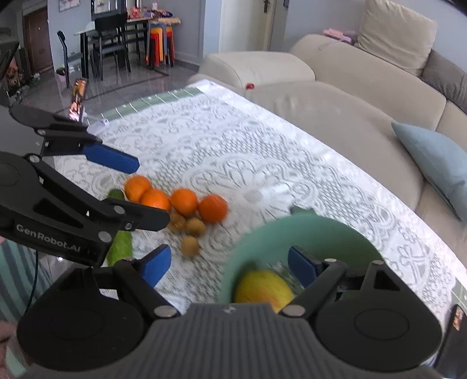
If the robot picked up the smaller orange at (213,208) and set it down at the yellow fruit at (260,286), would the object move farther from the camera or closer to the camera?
Closer.
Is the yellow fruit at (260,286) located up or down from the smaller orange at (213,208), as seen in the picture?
Down.
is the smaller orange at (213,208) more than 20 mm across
Yes.
